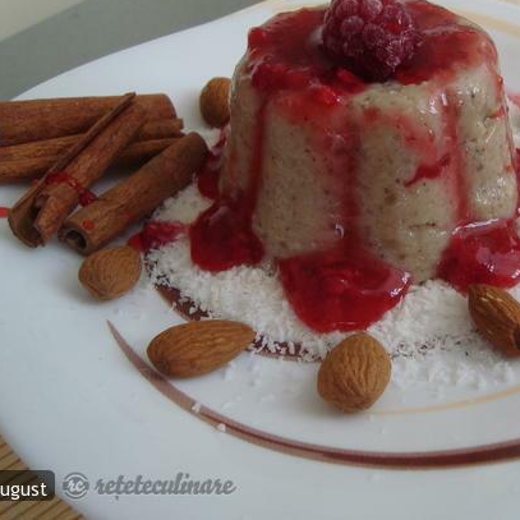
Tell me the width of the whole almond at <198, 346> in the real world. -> 1.1 cm
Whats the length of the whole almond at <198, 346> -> 2.4 cm
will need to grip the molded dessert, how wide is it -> 6.8 cm
